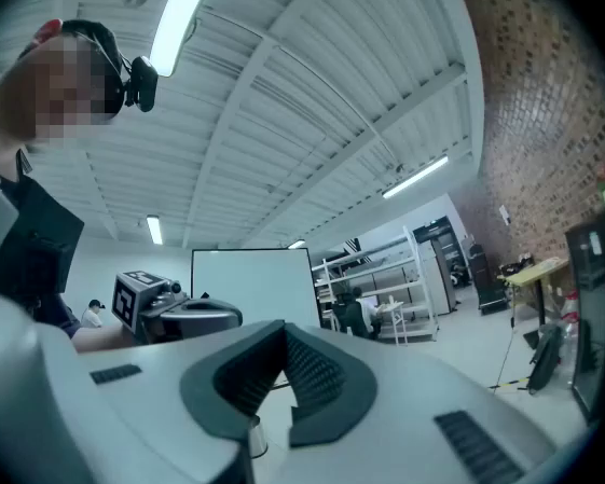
What's the camera depth reading for the point at column 330, row 285? Reply in plain English.
The range from the camera to the point at column 330, row 285 is 3.82 m.

How much is the distance from the point at column 216, row 98 to the point at column 330, row 110? Reply in plain English.
The distance separating the point at column 216, row 98 and the point at column 330, row 110 is roughly 1.20 m.

Estimate the real-world distance between the point at column 250, row 231 and the point at column 369, row 303. Reply in plain English.
The Euclidean distance from the point at column 250, row 231 to the point at column 369, row 303 measures 3.07 m.

With the point at column 346, row 97 as zero, what's the depth of the point at column 363, row 100? Reply in plain English.
Taking the point at column 346, row 97 as the reference, the point at column 363, row 100 is farther away by 0.23 m.

Any idea how far the point at column 363, row 100 is from the point at column 346, row 97? Reply in plain English.
The distance from the point at column 363, row 100 to the point at column 346, row 97 is 0.43 m.

what is distance of the point at column 250, row 231 to the camera
Reply in plain English.
The point at column 250, row 231 has a depth from the camera of 3.95 m.

Of the point at column 330, row 110 and the point at column 369, row 303, which sits deeper in the scene? Reply in plain English.
Checking the point at column 330, row 110 against the point at column 369, row 303, the farther from the camera turns out to be the point at column 369, row 303.

